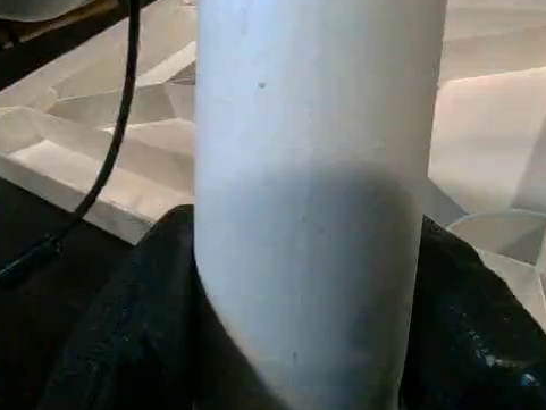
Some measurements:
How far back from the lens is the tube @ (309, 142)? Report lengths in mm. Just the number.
66
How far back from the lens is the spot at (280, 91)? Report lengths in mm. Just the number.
65
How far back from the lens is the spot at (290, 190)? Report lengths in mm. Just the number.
68
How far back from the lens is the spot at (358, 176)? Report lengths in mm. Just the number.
68
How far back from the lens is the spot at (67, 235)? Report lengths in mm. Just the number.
276
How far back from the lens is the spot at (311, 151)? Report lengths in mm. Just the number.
67
